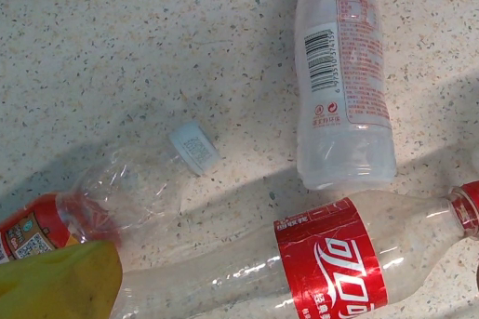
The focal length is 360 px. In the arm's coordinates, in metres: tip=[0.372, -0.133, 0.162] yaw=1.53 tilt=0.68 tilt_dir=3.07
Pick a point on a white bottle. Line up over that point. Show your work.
White bottle: pixel (340, 64)
Going straight down, the gripper lands at: (294, 235)
Gap right in the image ≈ 0.024 m
Gap up in the image ≈ 0.090 m
Image right, in the arm's axes = (cos(yaw), sin(yaw)) = (cos(1.53), sin(1.53)) = (0.041, 0.999)
Image up, in the arm's axes = (-sin(yaw), cos(yaw)) = (-0.999, 0.041)
Move = gap right × image right + gap up × image up = 0.024 × (0.041, 0.999) + 0.090 × (-0.999, 0.041) = (-0.089, 0.028) m
Target = tip + move = (0.372, -0.133) + (-0.089, 0.028) = (0.283, -0.105) m
Distance to move = √((-0.089)² + 0.028²) = 0.093 m
Lined up already (within 0.02 m)? 0.093 ≥ 0.02, so no
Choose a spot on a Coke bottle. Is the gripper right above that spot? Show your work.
Coke bottle: pixel (330, 275)
Going straight down, the gripper lands at: (294, 235)
Gap right in the image ≈ 0.018 m
Gap up in the image ≈ -0.018 m
Image right, in the arm's axes = (cos(yaw), sin(yaw)) = (cos(1.53), sin(1.53)) = (0.041, 0.999)
Image up, in the arm's axes = (-sin(yaw), cos(yaw)) = (-0.999, 0.041)
Move = gap right × image right + gap up × image up = 0.018 × (0.041, 0.999) + (-0.018) × (-0.999, 0.041) = (0.019, 0.017) m
Target = tip + move = (0.372, -0.133) + (0.019, 0.017) = (0.391, -0.116) m
Distance to move = √(0.019² + 0.017²) = 0.025 m
Lined up (within 0.02 m)? 0.025 ≥ 0.02, so no
